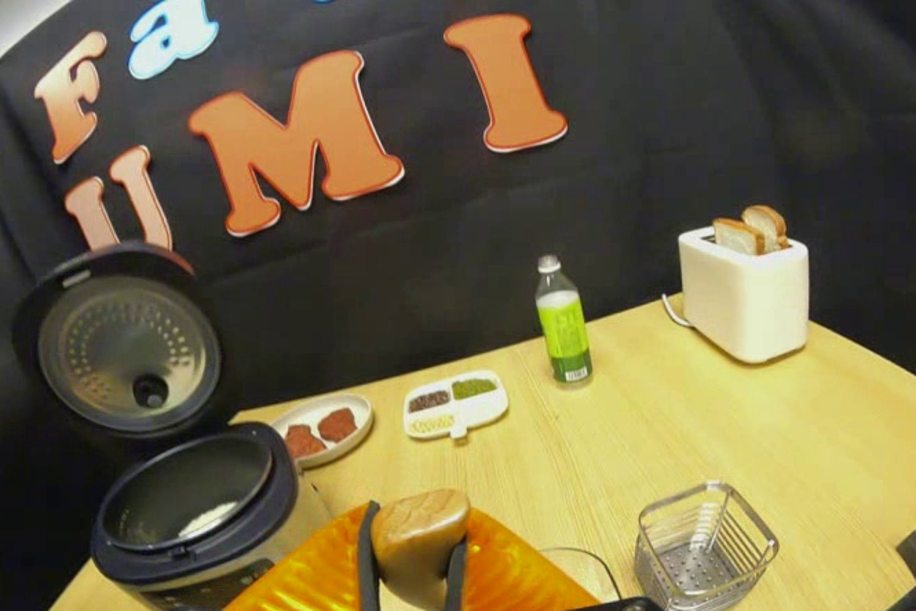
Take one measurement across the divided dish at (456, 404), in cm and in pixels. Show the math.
Real span ≈ 17.3 cm
Edges: (403, 423), (507, 391)
Span in the image = √((507 − 403)² + (423 − 391)²) = 109 px
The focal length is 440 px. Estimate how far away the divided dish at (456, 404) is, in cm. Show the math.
Depth = focal length × real span ÷ span in the image = 440 × 17.3 ÷ 109 = 69.8 cm
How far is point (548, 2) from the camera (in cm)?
63.9
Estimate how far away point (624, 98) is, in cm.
69.6
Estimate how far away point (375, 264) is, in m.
0.853
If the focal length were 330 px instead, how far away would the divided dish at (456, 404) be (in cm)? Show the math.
Depth = focal length × real span ÷ span in the image = 330 × 17.3 ÷ 109 = 52.4 cm
